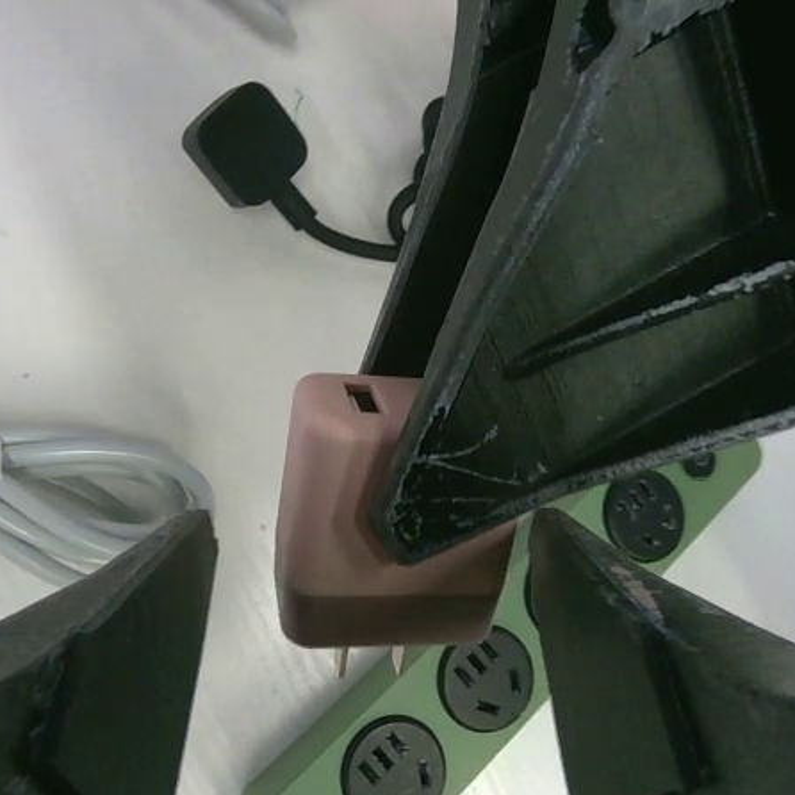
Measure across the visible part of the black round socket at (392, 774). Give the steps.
Real size ≈ 3.5 cm
Endpoints: (341, 774), (444, 774)
Apparent size = 444 - 341 = 103 px
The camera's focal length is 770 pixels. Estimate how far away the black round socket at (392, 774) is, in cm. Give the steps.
Distance = focal length * real size / apparent size = 770 * 3.5 / 103 = 26.2 cm
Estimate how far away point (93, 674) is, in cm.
8.2
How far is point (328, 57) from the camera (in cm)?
32.1
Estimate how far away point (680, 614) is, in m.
0.09
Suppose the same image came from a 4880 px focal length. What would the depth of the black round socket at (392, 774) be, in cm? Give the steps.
Distance = focal length * real size / apparent size = 4880 * 3.5 / 103 = 165.8 cm
